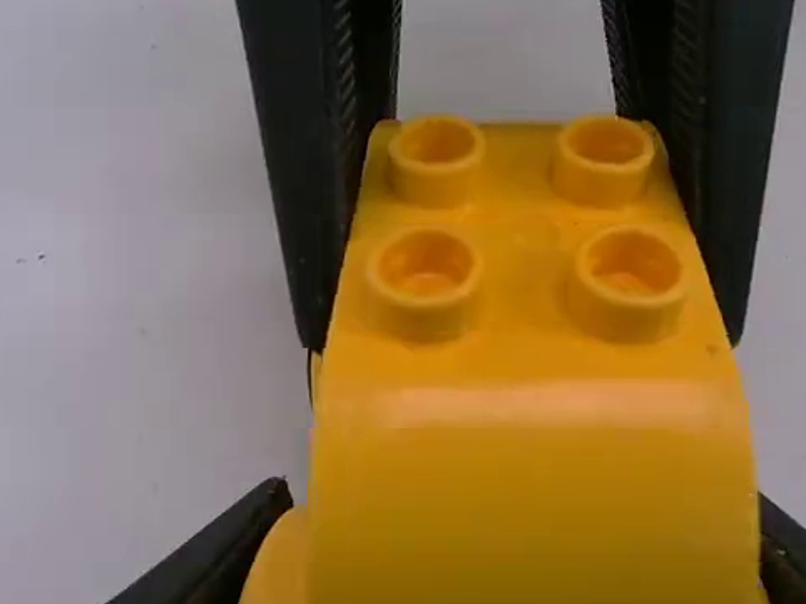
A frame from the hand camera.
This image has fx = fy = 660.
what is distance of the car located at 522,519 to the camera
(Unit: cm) 4.9 centimeters.
